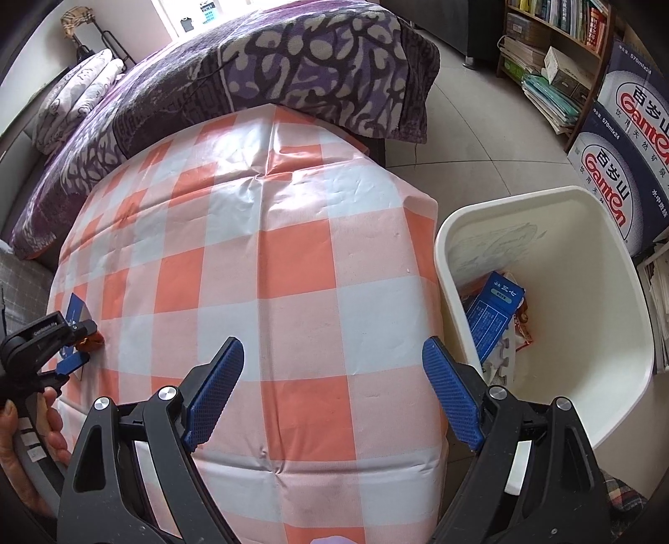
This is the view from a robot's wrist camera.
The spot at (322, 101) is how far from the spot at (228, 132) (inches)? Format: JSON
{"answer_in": 5.7}
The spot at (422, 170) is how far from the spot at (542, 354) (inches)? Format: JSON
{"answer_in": 17.4}
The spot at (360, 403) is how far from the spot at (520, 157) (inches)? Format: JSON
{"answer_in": 27.6}
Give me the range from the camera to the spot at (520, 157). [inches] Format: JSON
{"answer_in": 19.4}
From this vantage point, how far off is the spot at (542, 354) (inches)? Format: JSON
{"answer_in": 11.6}
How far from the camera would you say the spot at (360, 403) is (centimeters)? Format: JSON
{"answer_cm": 13.9}
